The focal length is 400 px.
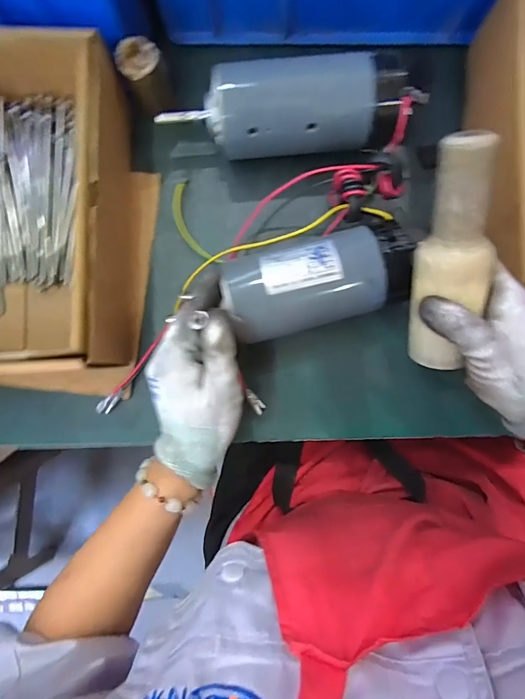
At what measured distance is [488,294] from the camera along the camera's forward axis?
28.0 cm

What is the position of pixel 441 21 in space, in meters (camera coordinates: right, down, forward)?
(0.166, -0.304, 0.369)

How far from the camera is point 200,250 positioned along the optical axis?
1.261 feet

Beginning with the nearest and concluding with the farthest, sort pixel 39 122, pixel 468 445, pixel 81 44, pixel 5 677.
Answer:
pixel 5 677
pixel 81 44
pixel 39 122
pixel 468 445

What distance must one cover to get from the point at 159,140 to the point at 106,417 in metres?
0.277

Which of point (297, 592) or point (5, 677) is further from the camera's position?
point (5, 677)

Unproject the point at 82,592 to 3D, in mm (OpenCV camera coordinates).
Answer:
(-136, 183, 300)

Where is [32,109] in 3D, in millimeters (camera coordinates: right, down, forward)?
(-210, -219, 364)

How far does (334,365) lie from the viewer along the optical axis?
38.8 cm

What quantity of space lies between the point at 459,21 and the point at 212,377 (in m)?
0.395

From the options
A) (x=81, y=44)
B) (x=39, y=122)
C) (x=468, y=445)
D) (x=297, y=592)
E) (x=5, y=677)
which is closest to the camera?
(x=297, y=592)

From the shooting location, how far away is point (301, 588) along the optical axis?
0.760ft

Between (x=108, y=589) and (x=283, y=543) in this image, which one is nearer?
(x=283, y=543)

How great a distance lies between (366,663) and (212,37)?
1.672 feet

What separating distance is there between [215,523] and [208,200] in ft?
1.209

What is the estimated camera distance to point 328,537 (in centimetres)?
26.8

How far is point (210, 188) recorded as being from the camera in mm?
390

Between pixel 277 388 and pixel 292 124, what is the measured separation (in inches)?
9.27

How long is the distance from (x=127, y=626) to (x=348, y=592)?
182 mm

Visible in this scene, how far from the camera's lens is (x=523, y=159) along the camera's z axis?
29.9cm

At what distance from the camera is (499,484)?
474 mm

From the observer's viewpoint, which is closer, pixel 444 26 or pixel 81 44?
pixel 81 44

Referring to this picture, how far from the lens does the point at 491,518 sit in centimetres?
39.5
